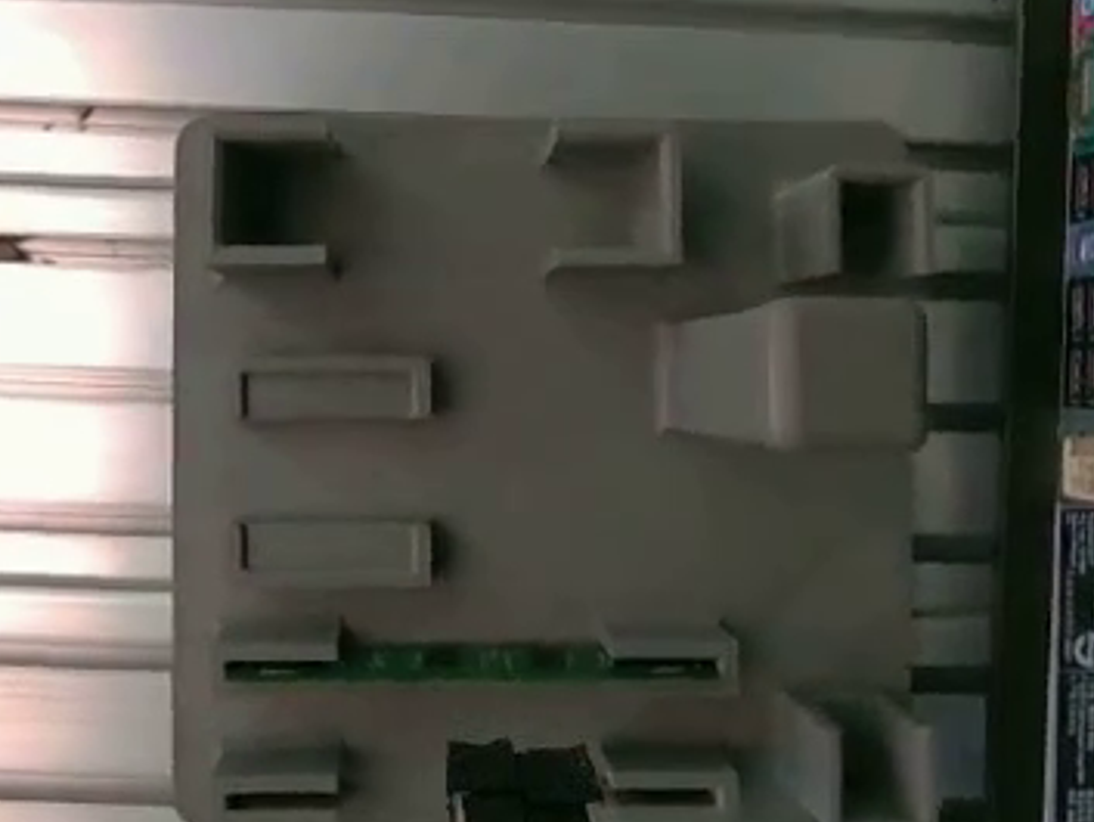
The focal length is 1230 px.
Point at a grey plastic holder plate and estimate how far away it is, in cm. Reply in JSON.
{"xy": [435, 311], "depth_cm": 36.0}
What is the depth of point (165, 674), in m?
0.361
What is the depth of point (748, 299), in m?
0.363
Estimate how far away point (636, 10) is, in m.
0.374
